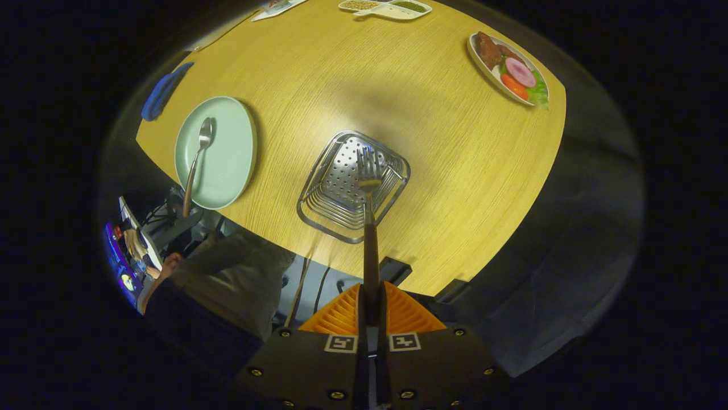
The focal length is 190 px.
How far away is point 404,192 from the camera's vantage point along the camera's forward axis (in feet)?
0.85

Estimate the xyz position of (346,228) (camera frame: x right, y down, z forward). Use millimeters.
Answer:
(-34, 28, 280)

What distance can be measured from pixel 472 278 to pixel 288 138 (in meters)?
0.48

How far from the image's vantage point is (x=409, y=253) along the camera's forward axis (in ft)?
0.99

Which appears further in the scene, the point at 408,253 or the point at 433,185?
the point at 408,253

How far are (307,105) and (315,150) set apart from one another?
7.8cm

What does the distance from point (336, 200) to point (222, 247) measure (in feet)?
1.81

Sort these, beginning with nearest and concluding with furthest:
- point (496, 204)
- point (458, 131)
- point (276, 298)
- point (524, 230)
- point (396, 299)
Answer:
point (396, 299), point (458, 131), point (496, 204), point (524, 230), point (276, 298)

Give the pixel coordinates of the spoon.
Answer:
(196, 162)

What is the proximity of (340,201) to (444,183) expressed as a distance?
154 mm

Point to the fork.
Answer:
(369,228)

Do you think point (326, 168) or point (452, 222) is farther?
point (452, 222)

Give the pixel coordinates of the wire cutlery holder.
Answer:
(324, 199)

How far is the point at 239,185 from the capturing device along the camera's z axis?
0.23 m

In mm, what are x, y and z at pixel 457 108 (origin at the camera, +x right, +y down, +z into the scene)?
(129, -174, 209)

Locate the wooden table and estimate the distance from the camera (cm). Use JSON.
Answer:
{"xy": [455, 171], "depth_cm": 24.8}

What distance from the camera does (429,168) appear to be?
0.806 feet

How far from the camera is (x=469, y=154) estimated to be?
23.7 cm

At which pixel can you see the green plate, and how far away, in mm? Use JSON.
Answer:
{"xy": [233, 148], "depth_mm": 217}

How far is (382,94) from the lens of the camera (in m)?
0.20

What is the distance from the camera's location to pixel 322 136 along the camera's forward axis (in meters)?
0.23

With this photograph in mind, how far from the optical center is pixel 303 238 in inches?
11.38
